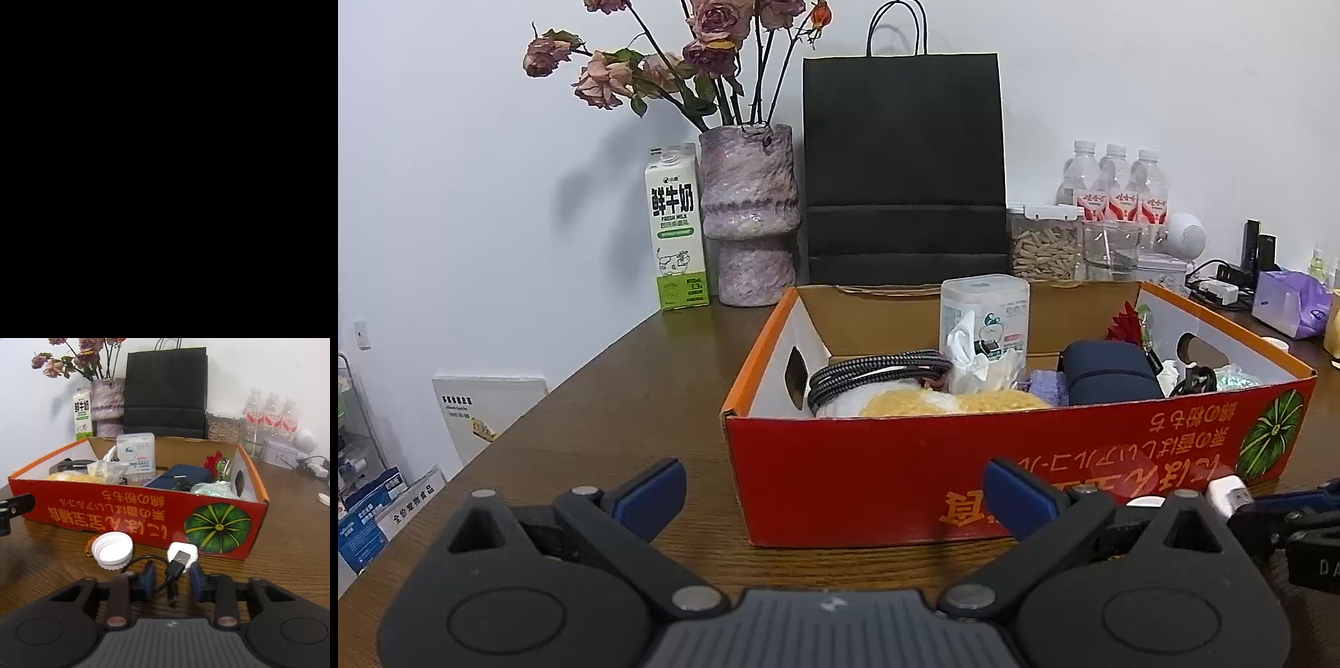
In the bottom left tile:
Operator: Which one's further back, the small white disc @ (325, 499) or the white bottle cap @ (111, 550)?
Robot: The small white disc.
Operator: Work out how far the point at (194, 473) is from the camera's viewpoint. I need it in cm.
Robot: 28.0 cm.
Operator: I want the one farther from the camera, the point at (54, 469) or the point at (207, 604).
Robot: The point at (54, 469).
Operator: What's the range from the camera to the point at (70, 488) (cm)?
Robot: 18.0 cm.
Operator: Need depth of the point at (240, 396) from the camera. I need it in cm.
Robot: 53.5 cm.
